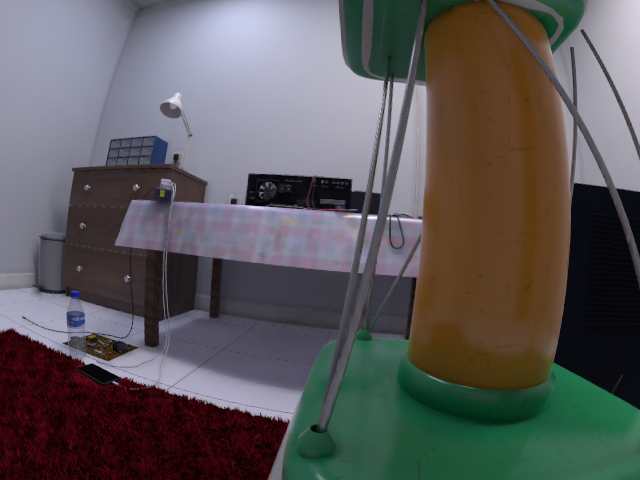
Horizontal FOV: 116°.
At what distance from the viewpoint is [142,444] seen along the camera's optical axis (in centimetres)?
48.0

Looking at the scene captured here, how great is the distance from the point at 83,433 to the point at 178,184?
4.343 feet

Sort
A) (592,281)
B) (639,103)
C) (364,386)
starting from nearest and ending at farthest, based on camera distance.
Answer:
(364,386) < (592,281) < (639,103)

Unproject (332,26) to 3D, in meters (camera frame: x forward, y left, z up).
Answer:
(1.836, -0.086, 1.476)

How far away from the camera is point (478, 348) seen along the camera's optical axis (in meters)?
0.234

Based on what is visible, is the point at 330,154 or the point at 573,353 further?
the point at 330,154

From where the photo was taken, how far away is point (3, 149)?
3.781ft

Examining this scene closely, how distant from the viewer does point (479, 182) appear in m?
0.247

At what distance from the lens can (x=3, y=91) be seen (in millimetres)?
1038

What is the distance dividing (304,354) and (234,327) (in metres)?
0.482

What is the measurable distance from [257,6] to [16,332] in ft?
8.205

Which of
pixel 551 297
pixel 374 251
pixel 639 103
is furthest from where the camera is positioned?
pixel 639 103

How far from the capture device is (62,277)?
1531 millimetres

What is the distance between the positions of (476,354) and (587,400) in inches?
6.91

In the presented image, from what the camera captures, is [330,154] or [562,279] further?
[330,154]

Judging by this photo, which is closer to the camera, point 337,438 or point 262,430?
point 337,438

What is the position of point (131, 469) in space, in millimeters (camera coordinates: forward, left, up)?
(391, 341, -415)

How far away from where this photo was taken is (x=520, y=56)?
0.230m

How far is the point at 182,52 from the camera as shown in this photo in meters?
1.941

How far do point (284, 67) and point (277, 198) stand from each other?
1265 millimetres

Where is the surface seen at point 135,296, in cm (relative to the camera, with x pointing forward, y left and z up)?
(142.3, 95.4, -29.2)

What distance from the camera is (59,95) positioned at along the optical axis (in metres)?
1.512

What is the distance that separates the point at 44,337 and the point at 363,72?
136.6 centimetres
